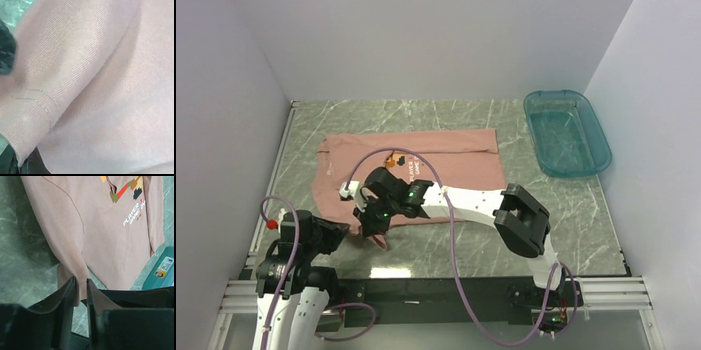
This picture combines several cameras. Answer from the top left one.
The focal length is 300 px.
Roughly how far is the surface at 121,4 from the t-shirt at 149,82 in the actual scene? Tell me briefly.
Roughly 55 mm in a straight line.
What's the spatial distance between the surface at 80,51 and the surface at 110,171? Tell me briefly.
Close to 92 mm.
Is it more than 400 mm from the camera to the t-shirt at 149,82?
no
